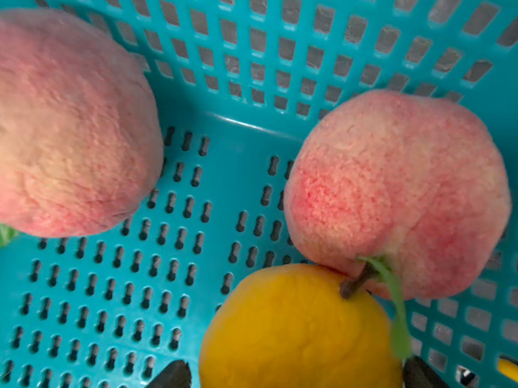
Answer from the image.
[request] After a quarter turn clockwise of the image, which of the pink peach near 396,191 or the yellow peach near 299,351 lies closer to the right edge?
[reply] The pink peach
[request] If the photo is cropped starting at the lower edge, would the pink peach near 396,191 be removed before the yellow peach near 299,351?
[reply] No
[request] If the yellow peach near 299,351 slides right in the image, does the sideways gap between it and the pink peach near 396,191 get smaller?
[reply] Yes
